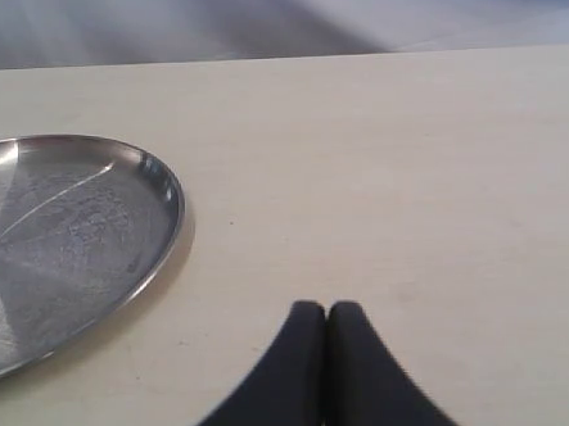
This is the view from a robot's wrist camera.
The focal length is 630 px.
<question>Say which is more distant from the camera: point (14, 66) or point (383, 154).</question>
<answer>point (14, 66)</answer>
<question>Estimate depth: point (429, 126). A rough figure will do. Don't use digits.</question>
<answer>fifty centimetres</answer>
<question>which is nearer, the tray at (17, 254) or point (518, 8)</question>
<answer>the tray at (17, 254)</answer>
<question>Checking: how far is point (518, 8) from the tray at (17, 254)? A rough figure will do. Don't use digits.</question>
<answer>sixty-one centimetres</answer>
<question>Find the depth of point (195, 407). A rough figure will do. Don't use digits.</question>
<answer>thirty-one centimetres</answer>
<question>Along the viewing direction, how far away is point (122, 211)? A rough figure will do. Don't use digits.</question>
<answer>forty-three centimetres</answer>
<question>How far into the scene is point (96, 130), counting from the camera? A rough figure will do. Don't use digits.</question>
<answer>fifty-four centimetres</answer>
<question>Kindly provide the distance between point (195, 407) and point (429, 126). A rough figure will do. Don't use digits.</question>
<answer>thirty centimetres</answer>
